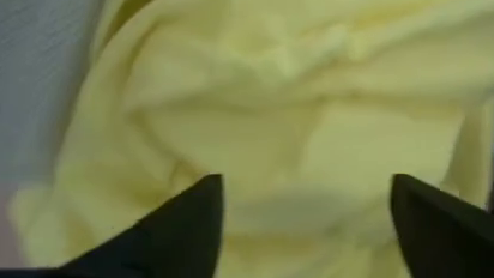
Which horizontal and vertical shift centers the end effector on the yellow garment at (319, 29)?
1 cm to the right, 3 cm up.
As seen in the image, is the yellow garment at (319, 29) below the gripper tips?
No.
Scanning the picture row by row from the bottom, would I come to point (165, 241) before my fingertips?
Yes.
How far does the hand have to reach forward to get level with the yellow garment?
7 cm.
